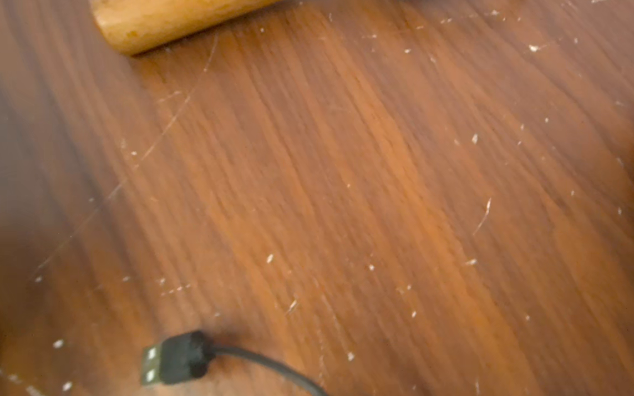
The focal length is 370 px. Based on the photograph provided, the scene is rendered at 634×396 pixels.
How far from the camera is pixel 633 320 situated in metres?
0.110

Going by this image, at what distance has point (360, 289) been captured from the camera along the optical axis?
0.428ft

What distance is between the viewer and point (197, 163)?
164mm

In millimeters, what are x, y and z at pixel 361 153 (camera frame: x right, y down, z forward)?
(20, -16, 155)

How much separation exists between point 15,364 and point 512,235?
18.0 centimetres

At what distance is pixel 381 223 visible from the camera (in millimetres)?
140

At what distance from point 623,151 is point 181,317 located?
180mm

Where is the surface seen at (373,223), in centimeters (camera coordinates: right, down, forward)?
(2.3, 0.9, 14.1)

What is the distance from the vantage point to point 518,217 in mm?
133

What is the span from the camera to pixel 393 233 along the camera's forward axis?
0.451 feet

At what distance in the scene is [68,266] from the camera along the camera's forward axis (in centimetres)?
15.2

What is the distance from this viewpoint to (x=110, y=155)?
0.564ft

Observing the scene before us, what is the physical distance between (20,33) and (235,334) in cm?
17.7

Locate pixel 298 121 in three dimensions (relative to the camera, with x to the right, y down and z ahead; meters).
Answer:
(-0.006, -0.029, 0.166)

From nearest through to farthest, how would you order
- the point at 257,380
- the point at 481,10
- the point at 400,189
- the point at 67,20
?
the point at 257,380
the point at 400,189
the point at 481,10
the point at 67,20

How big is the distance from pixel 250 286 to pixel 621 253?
136 millimetres

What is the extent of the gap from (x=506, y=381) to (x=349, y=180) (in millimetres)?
88

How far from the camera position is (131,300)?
14.2 centimetres

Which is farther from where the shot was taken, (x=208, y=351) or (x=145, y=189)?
(x=145, y=189)

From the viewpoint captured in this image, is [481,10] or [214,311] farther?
[481,10]

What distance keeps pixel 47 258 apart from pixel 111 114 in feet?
0.204

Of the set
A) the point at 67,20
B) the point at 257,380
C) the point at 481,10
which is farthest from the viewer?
the point at 67,20

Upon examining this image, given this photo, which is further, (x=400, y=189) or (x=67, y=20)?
(x=67, y=20)
